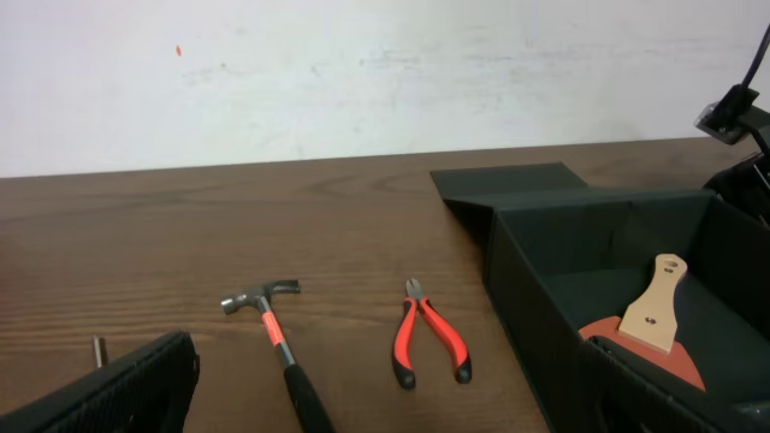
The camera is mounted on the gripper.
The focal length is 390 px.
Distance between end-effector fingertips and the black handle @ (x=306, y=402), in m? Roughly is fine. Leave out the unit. 0.19
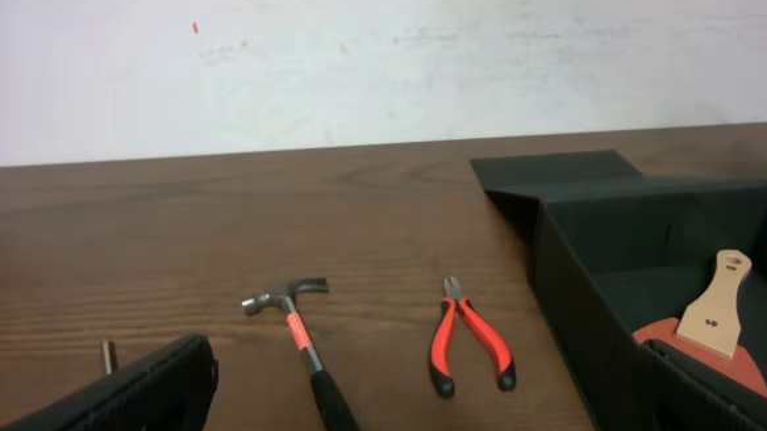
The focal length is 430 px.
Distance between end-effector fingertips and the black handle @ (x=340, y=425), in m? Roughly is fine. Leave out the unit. 0.19
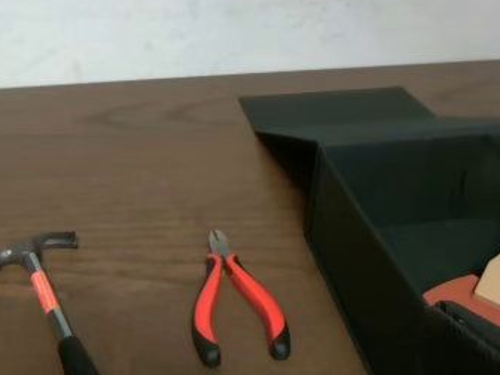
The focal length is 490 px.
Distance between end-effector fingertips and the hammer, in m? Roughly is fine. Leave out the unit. 0.27
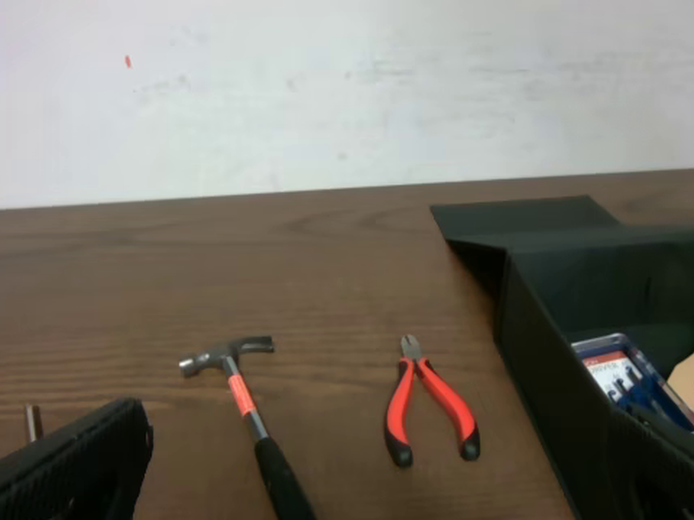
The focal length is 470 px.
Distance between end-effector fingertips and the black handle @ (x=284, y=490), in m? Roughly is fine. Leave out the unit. 0.19
